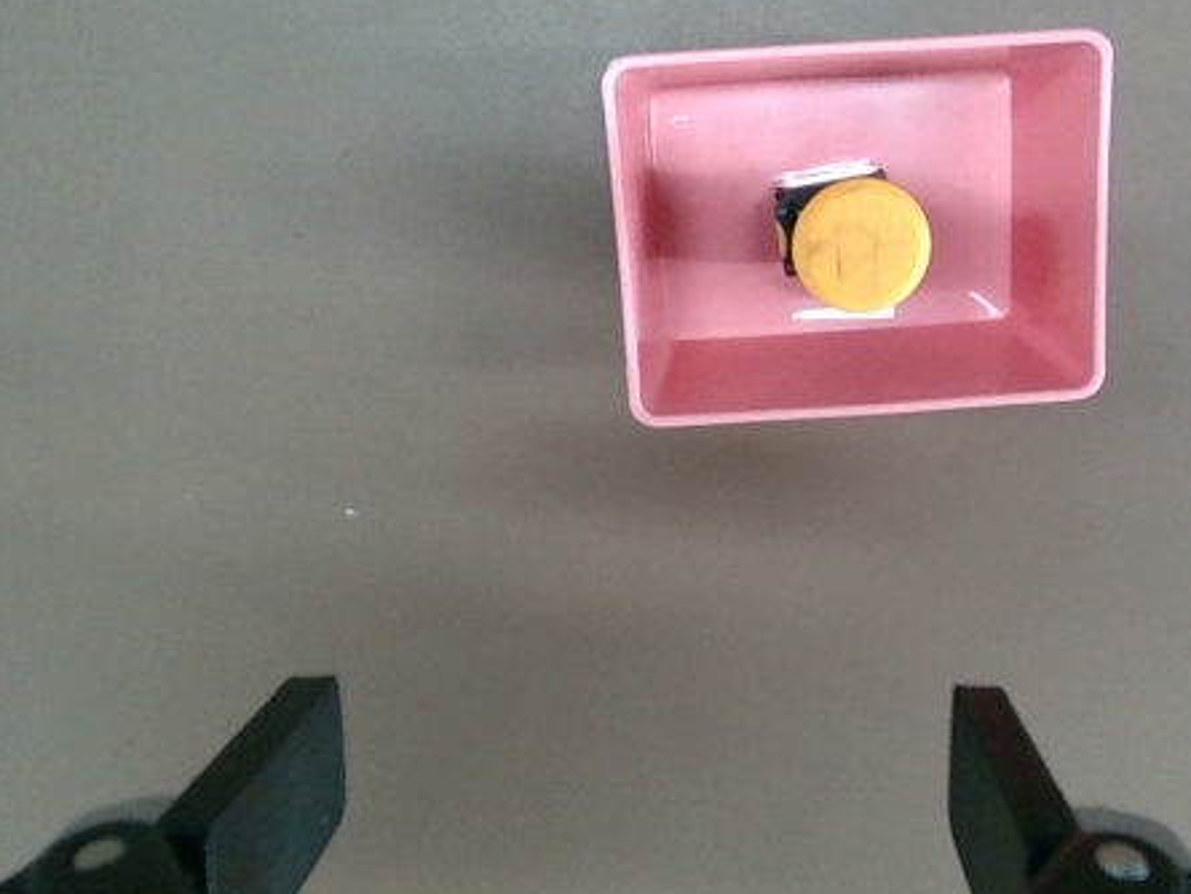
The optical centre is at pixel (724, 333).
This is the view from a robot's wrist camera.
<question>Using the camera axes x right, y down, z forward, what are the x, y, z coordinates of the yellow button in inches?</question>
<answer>(1.5, -1.1, 11.3)</answer>
